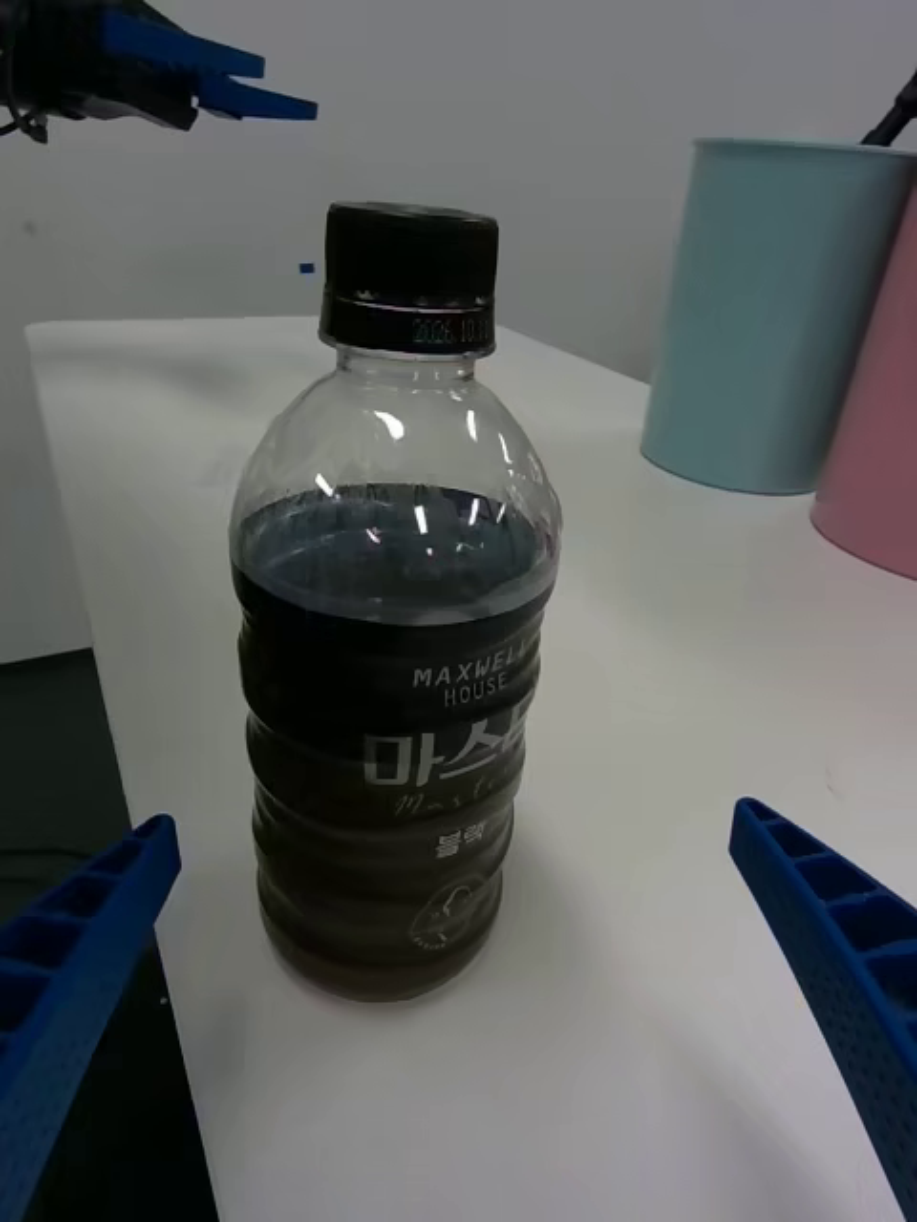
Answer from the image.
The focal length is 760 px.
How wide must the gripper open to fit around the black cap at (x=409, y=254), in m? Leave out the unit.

0.029

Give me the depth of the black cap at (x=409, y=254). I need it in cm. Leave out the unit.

11.6

